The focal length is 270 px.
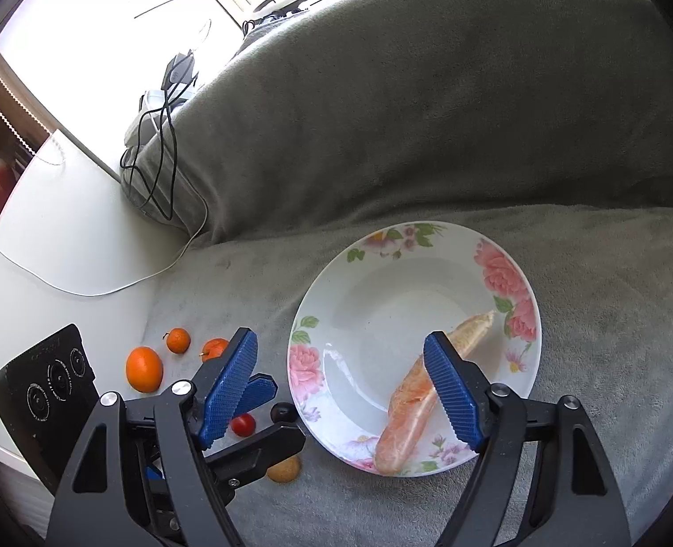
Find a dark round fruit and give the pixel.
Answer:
(284, 411)

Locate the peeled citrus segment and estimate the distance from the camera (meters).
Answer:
[419, 401], 0.135 meters

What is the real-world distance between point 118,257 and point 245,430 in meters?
0.412

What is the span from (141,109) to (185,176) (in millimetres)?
172

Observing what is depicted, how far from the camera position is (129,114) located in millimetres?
360

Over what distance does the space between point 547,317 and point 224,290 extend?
35.2 centimetres

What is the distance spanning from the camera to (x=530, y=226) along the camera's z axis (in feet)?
0.579

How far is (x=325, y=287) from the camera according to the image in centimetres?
22.4

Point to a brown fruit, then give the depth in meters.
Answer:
(284,469), 0.168 meters

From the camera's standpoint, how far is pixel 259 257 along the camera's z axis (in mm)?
331

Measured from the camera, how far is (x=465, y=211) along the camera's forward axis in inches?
8.57

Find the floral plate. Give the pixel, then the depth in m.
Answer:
(337, 382), 0.193 m

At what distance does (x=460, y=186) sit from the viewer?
21.6 centimetres

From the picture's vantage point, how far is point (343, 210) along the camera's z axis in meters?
0.299

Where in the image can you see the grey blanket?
(602, 337)

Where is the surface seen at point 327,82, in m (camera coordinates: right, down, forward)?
(-0.007, -0.139, 0.164)

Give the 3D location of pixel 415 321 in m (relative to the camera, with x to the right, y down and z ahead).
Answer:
(0.058, 0.036, 0.195)

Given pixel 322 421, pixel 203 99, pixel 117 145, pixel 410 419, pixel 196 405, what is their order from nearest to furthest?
pixel 196 405 → pixel 410 419 → pixel 322 421 → pixel 203 99 → pixel 117 145

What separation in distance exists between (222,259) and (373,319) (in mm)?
261

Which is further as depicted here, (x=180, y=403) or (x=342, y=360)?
(x=342, y=360)

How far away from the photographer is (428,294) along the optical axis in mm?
196

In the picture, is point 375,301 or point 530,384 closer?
point 530,384

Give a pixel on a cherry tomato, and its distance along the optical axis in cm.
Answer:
(242, 424), 21.1 cm
